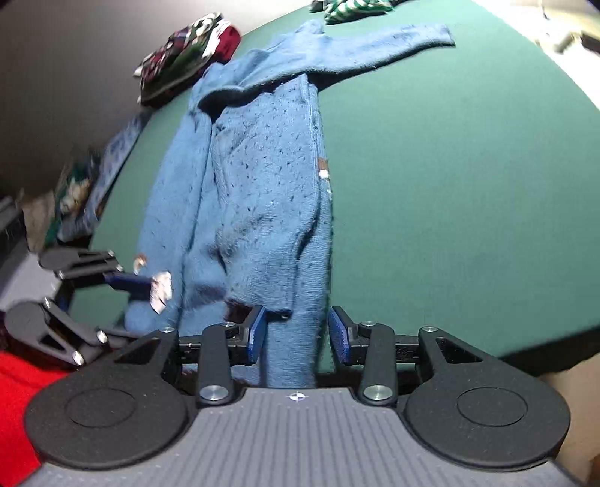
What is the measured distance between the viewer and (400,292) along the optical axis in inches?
6.24

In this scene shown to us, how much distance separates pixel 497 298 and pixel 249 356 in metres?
0.14

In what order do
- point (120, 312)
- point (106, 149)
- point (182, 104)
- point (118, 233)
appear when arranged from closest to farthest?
1. point (120, 312)
2. point (118, 233)
3. point (182, 104)
4. point (106, 149)

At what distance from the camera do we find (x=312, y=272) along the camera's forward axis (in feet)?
0.57

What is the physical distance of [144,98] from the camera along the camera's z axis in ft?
1.86

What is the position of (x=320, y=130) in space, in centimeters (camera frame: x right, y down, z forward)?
(2.0, -10.5, 24.3)

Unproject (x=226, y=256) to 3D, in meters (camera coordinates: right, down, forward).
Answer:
(-0.053, 0.009, 0.202)

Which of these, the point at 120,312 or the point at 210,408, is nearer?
the point at 210,408

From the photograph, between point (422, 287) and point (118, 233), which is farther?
point (118, 233)

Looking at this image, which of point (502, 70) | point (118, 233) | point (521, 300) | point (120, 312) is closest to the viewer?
point (521, 300)

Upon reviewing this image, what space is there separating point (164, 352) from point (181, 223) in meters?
0.24

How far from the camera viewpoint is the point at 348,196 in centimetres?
20.6

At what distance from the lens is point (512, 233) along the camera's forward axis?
136 millimetres

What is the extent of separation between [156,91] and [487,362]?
2.485 ft

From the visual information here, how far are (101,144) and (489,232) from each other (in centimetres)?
135.1

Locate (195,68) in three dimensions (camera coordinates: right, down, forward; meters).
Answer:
(-0.236, -0.399, 0.511)

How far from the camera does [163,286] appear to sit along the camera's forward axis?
0.793ft

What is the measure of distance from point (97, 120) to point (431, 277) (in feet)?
4.08

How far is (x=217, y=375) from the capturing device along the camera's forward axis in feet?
0.21

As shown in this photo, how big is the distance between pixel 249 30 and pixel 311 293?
30.58 inches

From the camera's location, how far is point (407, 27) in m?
0.28

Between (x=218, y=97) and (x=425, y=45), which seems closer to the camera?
(x=425, y=45)

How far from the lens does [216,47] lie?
0.49m
